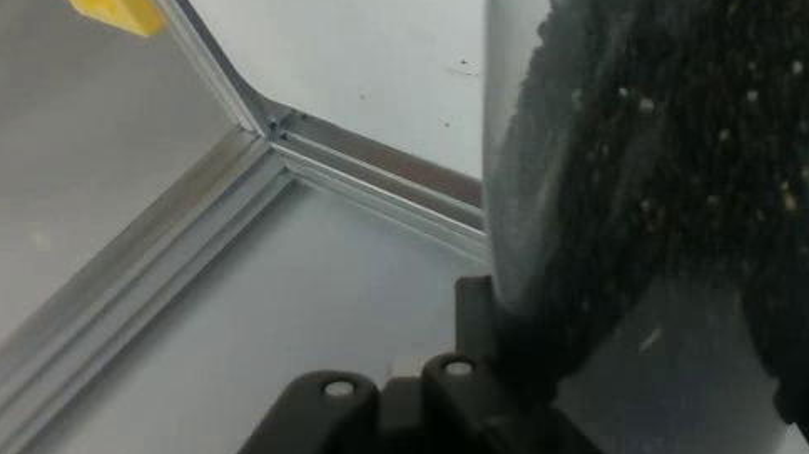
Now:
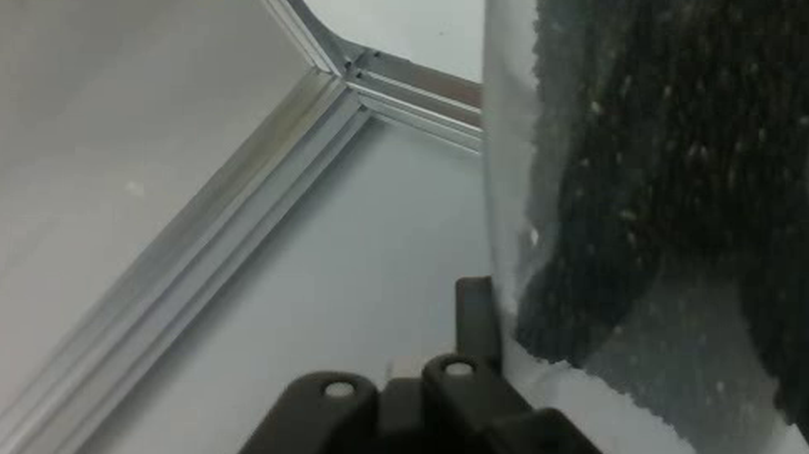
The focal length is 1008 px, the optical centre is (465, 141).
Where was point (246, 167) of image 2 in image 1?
[157, 224]
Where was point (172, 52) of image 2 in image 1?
[94, 101]
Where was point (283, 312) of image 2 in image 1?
[182, 380]
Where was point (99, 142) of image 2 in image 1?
[7, 190]
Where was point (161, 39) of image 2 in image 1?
[84, 87]
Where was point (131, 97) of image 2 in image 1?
[46, 145]
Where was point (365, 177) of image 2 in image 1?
[281, 241]
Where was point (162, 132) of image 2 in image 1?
[75, 183]
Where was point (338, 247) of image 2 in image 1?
[247, 313]
